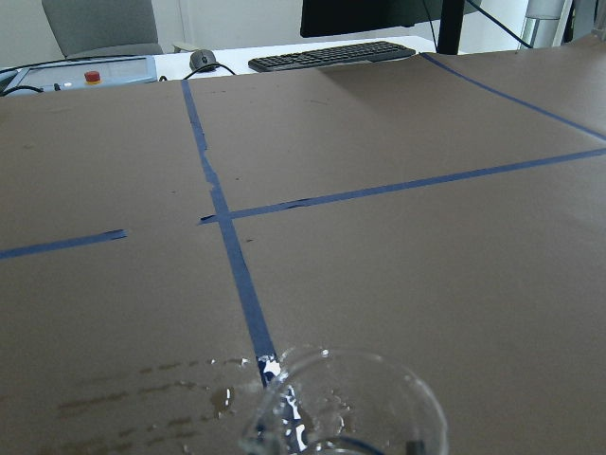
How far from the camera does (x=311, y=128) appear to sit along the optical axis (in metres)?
0.488

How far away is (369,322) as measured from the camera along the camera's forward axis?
0.794 ft

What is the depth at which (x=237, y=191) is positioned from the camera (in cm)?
36.8

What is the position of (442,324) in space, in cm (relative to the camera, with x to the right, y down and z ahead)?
(7.6, 5.4, 24.0)

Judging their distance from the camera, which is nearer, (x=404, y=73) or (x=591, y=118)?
(x=591, y=118)

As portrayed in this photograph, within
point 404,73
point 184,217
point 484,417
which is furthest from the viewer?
point 404,73

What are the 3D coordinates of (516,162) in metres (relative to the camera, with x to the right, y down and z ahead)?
(0.200, -0.060, 0.412)

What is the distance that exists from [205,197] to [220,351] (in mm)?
165

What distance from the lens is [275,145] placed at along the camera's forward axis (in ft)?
1.469

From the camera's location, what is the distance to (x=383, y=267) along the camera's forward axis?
0.282 meters

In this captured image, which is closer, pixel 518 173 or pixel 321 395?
pixel 321 395

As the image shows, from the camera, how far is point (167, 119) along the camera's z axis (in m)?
0.514

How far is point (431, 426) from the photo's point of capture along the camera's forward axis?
0.191m

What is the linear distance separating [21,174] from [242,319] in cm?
28.9

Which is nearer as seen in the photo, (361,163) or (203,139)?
(361,163)

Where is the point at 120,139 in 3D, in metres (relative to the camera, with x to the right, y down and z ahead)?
(-0.195, -0.092, 0.465)

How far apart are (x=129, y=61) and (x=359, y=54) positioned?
1.902 feet

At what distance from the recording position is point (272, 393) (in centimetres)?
20.4

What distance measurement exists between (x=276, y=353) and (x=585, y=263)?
0.689 ft

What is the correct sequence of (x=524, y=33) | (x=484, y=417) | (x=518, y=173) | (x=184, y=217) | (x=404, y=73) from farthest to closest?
(x=524, y=33) > (x=404, y=73) > (x=518, y=173) > (x=184, y=217) > (x=484, y=417)

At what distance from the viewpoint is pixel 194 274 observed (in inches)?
10.94

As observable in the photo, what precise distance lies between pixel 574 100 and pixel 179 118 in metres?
0.502

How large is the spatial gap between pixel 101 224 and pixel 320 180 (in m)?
0.179
